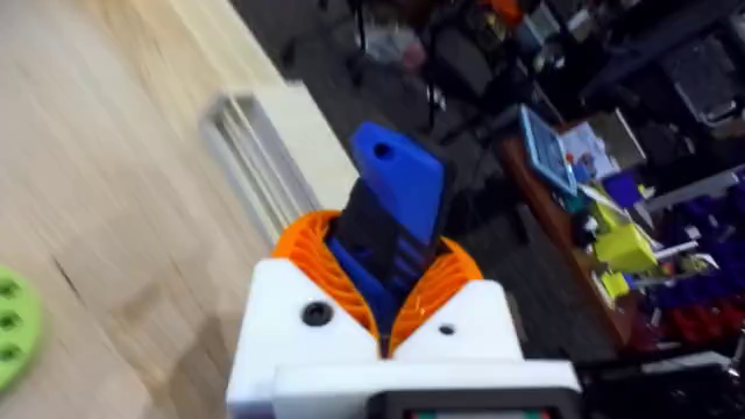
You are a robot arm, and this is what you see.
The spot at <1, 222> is 0.0 centimetres above the work surface.
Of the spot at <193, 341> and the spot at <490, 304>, the spot at <490, 304> is higher.
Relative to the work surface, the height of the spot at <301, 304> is 23.7 centimetres.
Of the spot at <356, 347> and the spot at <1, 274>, the spot at <1, 274> is lower.
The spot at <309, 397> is 25.7 centimetres above the work surface.
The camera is 32.9 centimetres above the work surface.
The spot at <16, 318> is 1.7 centimetres above the work surface.
